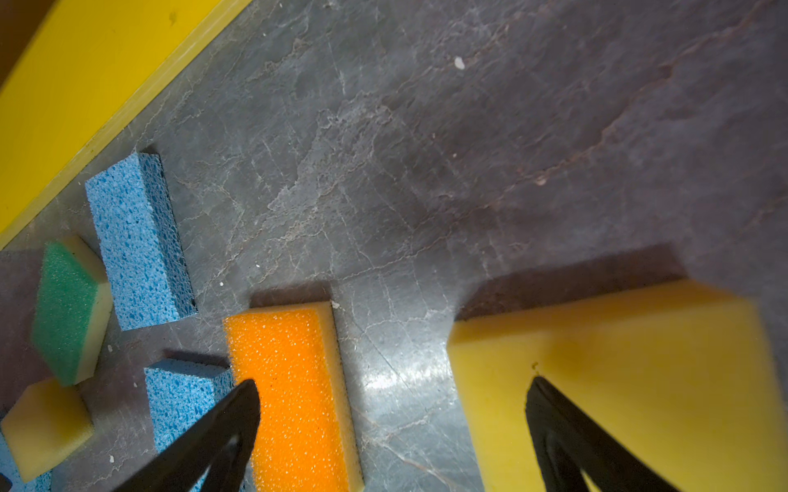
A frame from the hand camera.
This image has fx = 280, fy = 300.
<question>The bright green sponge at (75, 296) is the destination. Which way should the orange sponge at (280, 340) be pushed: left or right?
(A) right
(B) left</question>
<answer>(B)</answer>
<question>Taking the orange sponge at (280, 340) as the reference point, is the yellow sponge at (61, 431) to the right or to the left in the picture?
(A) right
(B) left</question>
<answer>(B)</answer>
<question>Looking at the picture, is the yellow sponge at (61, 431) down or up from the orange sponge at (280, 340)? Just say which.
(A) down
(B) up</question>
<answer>(A)</answer>
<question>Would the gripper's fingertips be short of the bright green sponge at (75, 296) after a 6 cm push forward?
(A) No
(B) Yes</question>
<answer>(B)</answer>
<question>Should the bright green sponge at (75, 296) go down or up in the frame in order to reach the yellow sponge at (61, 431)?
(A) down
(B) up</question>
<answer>(A)</answer>
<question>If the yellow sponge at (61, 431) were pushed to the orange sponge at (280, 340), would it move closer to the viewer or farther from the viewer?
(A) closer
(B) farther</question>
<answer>(A)</answer>
